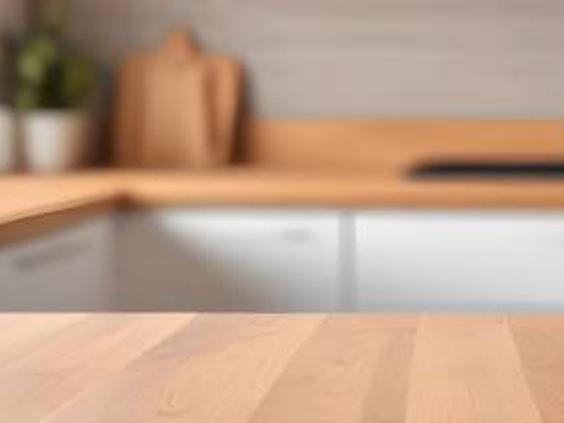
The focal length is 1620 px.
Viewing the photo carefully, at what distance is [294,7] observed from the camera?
4.20 metres

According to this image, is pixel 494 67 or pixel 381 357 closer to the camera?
pixel 381 357

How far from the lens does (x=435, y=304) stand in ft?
11.2

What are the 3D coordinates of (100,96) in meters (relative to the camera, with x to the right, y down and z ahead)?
(-0.47, -0.30, 4.29)

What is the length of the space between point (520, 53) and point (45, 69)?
3.91ft

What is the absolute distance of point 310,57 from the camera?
4207 millimetres

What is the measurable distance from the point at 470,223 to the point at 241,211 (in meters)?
0.49

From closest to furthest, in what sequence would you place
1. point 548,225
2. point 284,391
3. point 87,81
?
point 284,391, point 548,225, point 87,81

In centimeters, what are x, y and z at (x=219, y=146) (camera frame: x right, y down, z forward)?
(-16, -17, 419)

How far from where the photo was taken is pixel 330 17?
165 inches

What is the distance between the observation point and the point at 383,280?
3433 mm

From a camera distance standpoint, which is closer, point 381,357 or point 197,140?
point 381,357

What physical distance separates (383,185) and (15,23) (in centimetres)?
122

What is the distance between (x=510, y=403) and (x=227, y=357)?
10.0 inches

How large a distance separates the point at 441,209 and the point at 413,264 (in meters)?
0.13

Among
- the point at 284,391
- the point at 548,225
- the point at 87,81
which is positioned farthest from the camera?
the point at 87,81

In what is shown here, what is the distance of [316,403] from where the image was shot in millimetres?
1038

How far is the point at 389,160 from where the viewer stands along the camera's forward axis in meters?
4.16

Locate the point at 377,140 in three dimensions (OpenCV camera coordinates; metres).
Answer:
(0.24, -0.18, 4.17)

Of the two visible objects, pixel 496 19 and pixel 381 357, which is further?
pixel 496 19

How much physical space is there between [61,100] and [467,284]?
3.95 ft

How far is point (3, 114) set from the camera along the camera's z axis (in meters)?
3.94

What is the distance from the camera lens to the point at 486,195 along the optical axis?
3379mm
